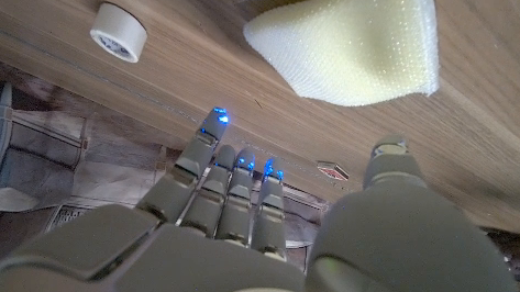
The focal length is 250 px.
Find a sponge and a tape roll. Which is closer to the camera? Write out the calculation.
Sponge: pixel (346, 42), depth ≈ 13.2 cm
Tape roll: pixel (117, 32), depth ≈ 20.9 cm
Comparison: 13.2 < 20.9
Answer: sponge
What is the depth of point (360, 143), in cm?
30.2
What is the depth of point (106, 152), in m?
0.609
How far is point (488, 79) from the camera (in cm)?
15.0
